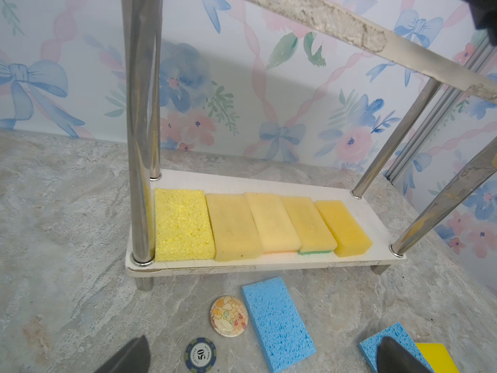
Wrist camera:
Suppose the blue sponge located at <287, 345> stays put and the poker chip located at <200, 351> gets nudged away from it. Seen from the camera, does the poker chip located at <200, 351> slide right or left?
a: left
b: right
a
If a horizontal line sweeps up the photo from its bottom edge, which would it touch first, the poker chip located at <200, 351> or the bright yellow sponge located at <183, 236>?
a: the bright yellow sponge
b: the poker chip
b
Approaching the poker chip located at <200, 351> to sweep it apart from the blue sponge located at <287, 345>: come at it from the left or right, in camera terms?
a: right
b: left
a
